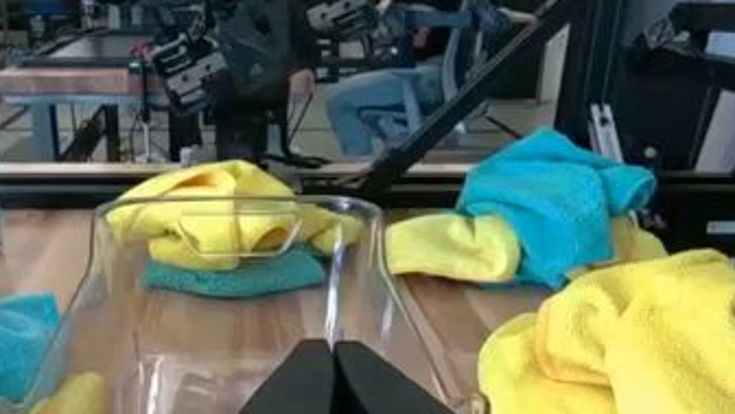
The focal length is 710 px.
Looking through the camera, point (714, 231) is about 0.852 m away.
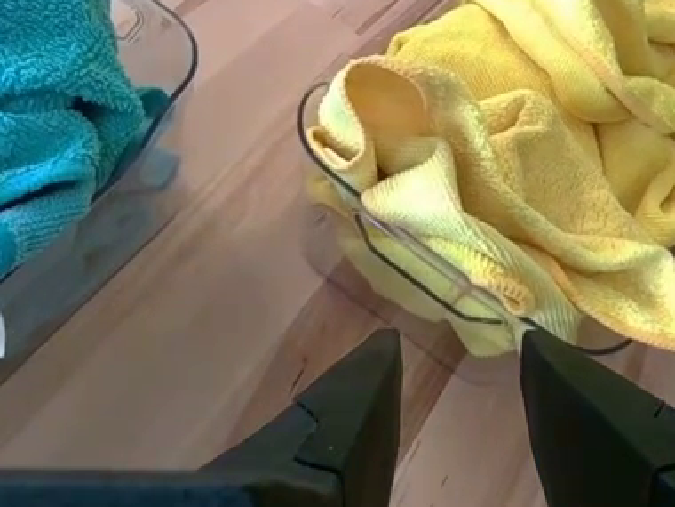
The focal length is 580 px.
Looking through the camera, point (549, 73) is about 0.265 m away.
